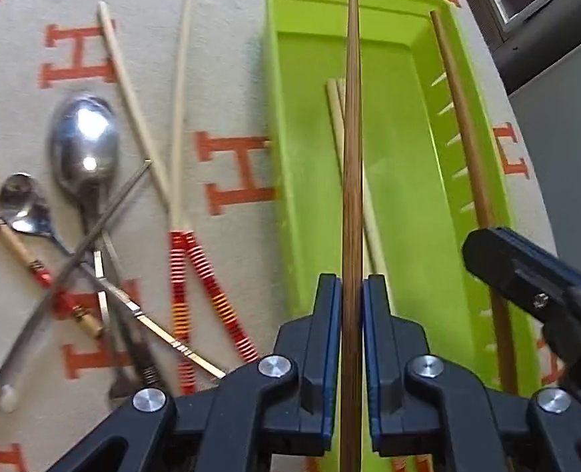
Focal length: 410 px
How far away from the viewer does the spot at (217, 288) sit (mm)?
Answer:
About 191 millimetres.
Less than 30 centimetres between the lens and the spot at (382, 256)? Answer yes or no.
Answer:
yes
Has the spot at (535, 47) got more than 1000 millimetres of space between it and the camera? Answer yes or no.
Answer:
no
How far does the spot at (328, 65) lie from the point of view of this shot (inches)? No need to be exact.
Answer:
The camera is 9 inches from the spot at (328, 65).
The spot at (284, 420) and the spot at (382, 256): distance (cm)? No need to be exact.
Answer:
14 centimetres
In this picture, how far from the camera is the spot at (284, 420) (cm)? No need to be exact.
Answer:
I'd say 8 centimetres.
